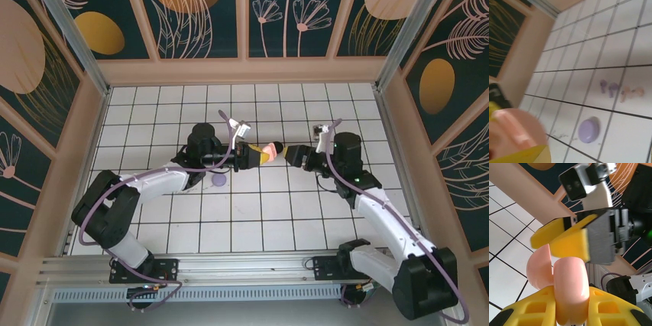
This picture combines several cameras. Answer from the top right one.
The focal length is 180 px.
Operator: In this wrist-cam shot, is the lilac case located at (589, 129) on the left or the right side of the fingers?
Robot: left
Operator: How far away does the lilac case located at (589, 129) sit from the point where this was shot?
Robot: 36.0 cm
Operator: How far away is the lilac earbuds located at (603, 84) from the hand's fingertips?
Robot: 31.4 cm
